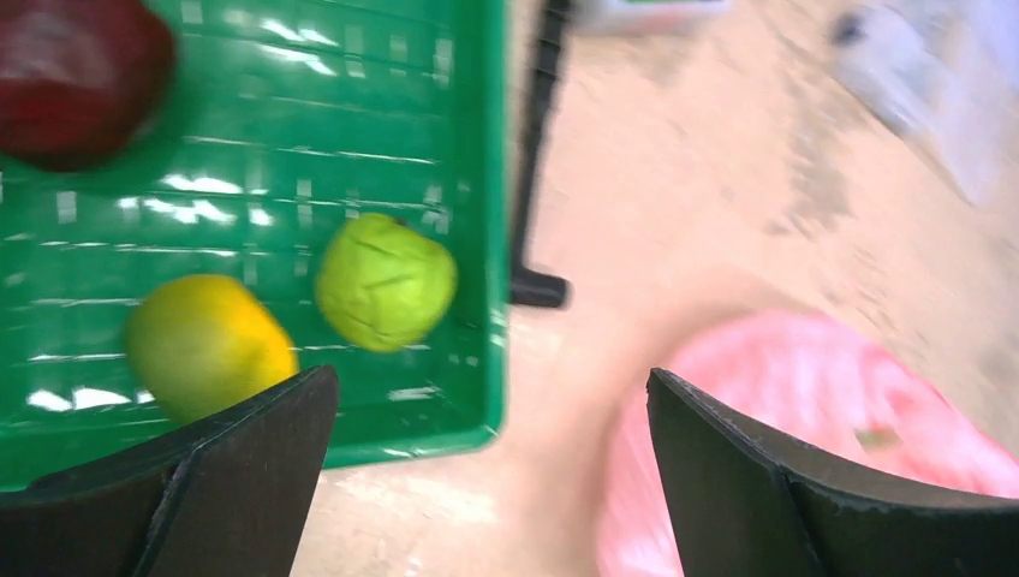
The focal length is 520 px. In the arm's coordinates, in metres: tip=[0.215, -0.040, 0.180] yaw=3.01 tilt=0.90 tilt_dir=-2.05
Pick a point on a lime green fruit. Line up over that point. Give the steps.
Lime green fruit: pixel (387, 275)
Spot straight below the gripper: (402, 338)
Offset right in the image ≈ -0.009 m
Offset up in the image ≈ 0.031 m
Image right, in the arm's axes = (cos(yaw), sin(yaw)) = (cos(3.01), sin(3.01)) = (-0.991, 0.131)
Image up, in the arm's axes = (-sin(yaw), cos(yaw)) = (-0.131, -0.991)
Move = offset right × image right + offset up × image up = -0.009 × (-0.991, 0.131) + 0.031 × (-0.131, -0.991) = (0.005, -0.032) m
New position = tip + move = (0.215, -0.040) + (0.005, -0.032) = (0.220, -0.072) m
Length of the move = √(0.005² + (-0.032)²) = 0.032 m
Lined up before the move (within 0.02 m)? 0.032 ≥ 0.02, so no
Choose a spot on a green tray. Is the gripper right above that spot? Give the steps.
Green tray: pixel (331, 120)
Spot straight below the gripper: (402, 338)
Offset right in the image ≈ -0.032 m
Offset up in the image ≈ 0.117 m
Image right, in the arm's axes = (cos(yaw), sin(yaw)) = (cos(3.01), sin(3.01)) = (-0.991, 0.131)
Image up, in the arm's axes = (-sin(yaw), cos(yaw)) = (-0.131, -0.991)
Move = offset right × image right + offset up × image up = -0.032 × (-0.991, 0.131) + 0.117 × (-0.131, -0.991) = (0.016, -0.120) m
New position = tip + move = (0.215, -0.040) + (0.016, -0.120) = (0.231, -0.160) m
Length of the move = √(0.016² + (-0.120)²) = 0.121 m
Lined up (within 0.02 m)? 0.121 ≥ 0.02, so no
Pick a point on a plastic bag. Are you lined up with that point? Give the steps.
Plastic bag: pixel (787, 366)
Spot straight below the gripper: (402, 338)
Offset right in the image ≈ 0.280 m
Offset up in the image ≈ -0.028 m
Image right, in the arm's axes = (cos(yaw), sin(yaw)) = (cos(3.01), sin(3.01)) = (-0.991, 0.131)
Image up, in the arm's axes = (-sin(yaw), cos(yaw)) = (-0.131, -0.991)
Move = offset right × image right + offset up × image up = 0.280 × (-0.991, 0.131) + (-0.028) × (-0.131, -0.991) = (-0.274, 0.064) m
New position = tip + move = (0.215, -0.040) + (-0.274, 0.064) = (-0.059, 0.024) m
Length of the move = √((-0.274)² + 0.064²) = 0.281 m
Lined up (within 0.02 m)? 0.281 ≥ 0.02, so no
